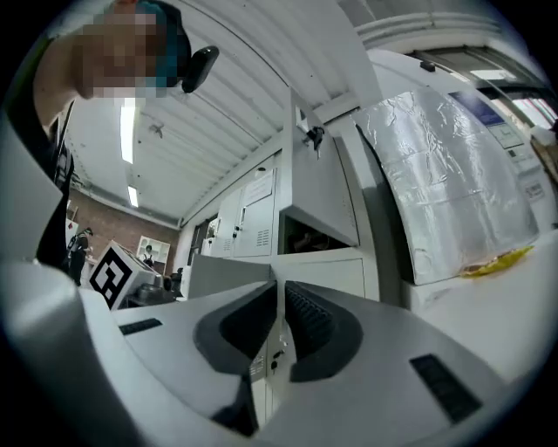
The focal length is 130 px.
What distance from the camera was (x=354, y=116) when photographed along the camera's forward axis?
1.447 ft

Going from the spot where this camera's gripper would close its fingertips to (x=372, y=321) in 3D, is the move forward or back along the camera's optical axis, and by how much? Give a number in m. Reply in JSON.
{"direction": "back", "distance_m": 0.060}

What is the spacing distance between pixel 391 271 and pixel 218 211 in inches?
128.04

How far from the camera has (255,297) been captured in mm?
79

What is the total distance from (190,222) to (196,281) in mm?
4514

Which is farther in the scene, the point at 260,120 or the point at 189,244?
the point at 189,244

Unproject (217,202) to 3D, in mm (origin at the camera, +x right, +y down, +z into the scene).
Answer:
(-1347, -341, 2609)

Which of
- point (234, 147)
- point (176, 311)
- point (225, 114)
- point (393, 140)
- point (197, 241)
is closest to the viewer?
point (176, 311)

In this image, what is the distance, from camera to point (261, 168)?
2.620 feet

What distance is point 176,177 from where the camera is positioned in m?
2.200

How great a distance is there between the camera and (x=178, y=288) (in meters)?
2.144

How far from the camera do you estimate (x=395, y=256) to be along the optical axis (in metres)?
0.486

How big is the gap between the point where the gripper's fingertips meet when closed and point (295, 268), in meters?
0.295

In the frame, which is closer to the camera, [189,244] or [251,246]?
[251,246]

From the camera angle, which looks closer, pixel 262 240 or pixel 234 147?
pixel 262 240

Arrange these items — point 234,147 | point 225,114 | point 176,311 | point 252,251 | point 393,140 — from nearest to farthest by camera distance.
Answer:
point 176,311 → point 393,140 → point 252,251 → point 225,114 → point 234,147

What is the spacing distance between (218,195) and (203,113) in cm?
156.6

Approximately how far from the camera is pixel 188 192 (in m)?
2.711

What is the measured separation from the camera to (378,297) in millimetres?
221

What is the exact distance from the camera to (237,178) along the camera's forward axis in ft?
6.635

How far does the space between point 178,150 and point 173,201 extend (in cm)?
206.5

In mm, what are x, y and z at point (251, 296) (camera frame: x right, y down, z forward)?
(-20, 51, 80)

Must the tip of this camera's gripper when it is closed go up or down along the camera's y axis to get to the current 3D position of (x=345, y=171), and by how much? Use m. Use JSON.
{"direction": "up", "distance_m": 0.200}

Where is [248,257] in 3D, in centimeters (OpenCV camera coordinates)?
(-13.9, 16.5, 54.0)

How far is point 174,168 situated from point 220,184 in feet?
3.055

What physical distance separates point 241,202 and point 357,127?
68.0cm

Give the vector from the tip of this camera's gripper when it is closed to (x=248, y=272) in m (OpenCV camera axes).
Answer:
(-0.095, 0.110, 0.272)
